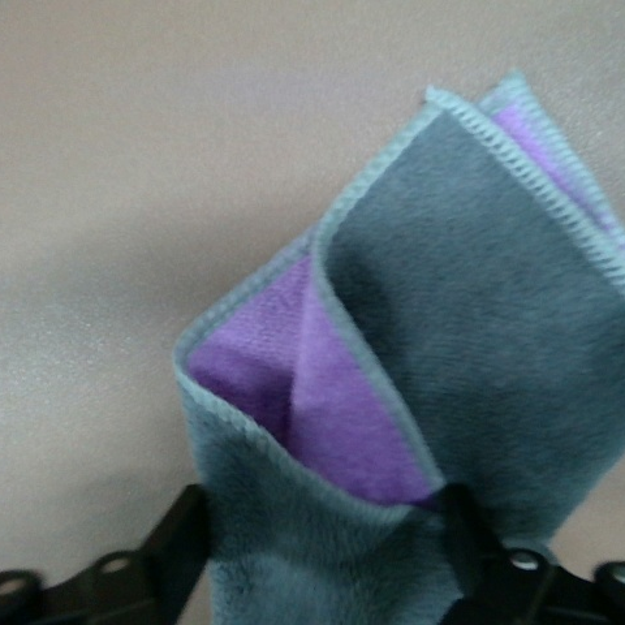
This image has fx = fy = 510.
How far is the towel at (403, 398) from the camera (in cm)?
13.5
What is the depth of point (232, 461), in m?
0.128
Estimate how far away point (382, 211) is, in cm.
13.0
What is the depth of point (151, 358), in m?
0.145
